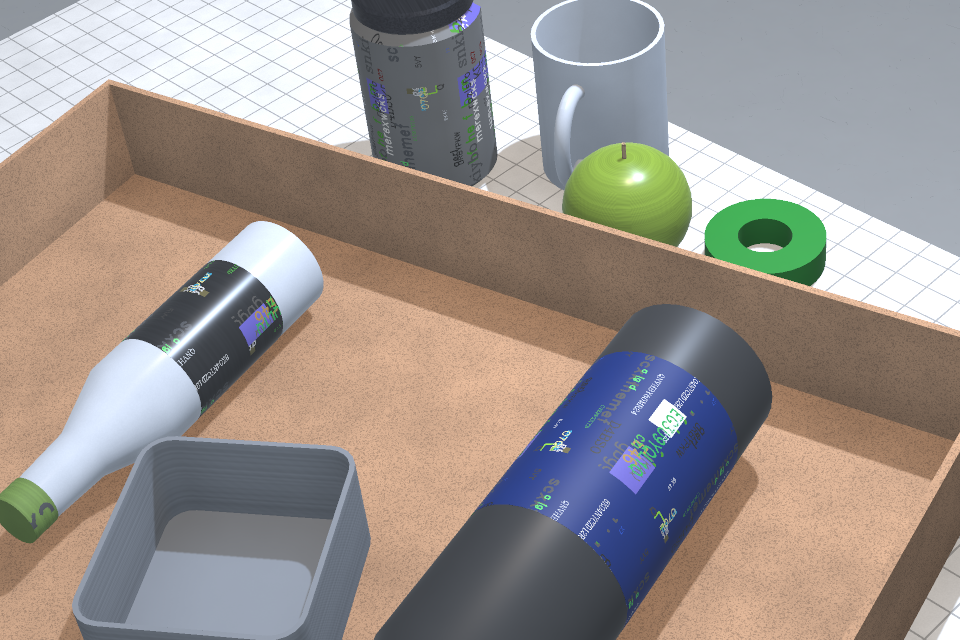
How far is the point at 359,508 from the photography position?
0.868m

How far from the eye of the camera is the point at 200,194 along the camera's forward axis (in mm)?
1140

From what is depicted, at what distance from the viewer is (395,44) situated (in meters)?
1.037

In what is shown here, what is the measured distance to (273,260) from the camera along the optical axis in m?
0.990

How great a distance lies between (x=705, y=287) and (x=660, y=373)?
11.2cm

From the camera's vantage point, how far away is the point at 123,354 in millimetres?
934

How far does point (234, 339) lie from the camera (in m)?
0.961

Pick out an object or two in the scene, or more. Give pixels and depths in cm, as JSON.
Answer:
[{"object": "bottle", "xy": [169, 370], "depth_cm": 93.1}]

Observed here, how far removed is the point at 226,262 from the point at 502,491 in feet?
0.872

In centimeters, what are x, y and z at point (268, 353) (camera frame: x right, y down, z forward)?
(-12.4, 2.0, 101.4)

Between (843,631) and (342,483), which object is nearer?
(843,631)

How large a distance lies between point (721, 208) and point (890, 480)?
0.250m

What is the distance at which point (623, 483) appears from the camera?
79.5 centimetres

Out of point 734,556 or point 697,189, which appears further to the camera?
point 697,189

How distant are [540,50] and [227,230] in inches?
9.13

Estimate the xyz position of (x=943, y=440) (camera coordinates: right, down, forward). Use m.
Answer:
(0.243, 0.063, 0.907)

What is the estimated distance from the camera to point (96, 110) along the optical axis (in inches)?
43.96

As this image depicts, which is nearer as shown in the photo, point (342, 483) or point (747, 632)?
point (747, 632)
